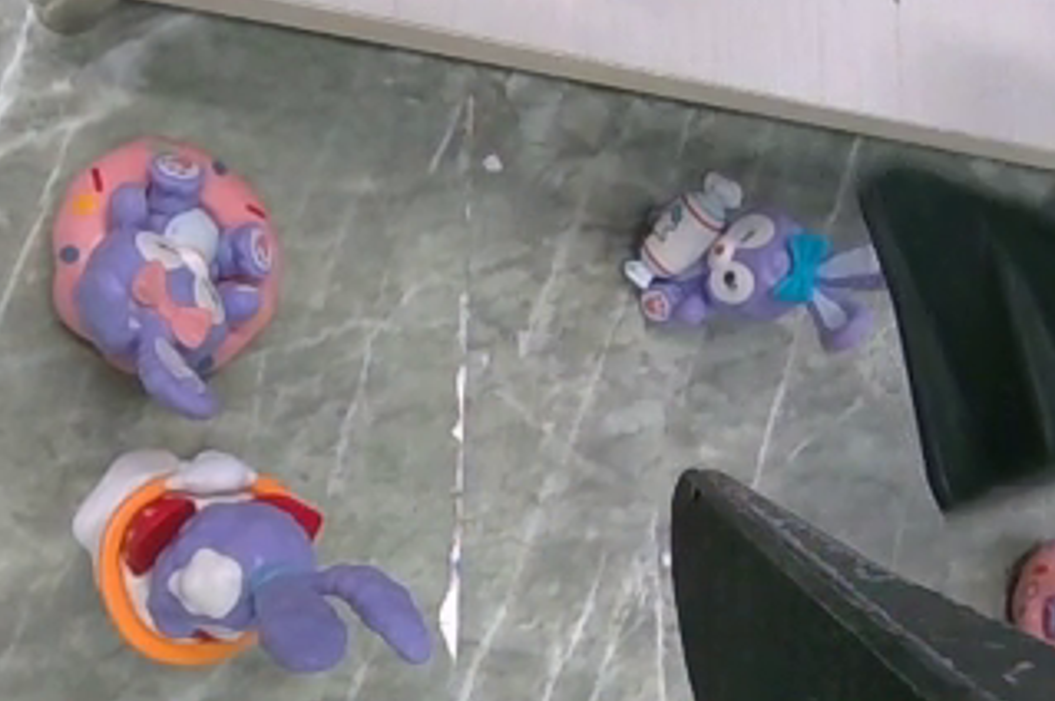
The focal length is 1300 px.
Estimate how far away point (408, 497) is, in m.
0.38
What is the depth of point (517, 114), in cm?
41.4
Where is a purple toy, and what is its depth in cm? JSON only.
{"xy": [712, 259], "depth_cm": 40.6}
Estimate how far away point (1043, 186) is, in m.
0.54
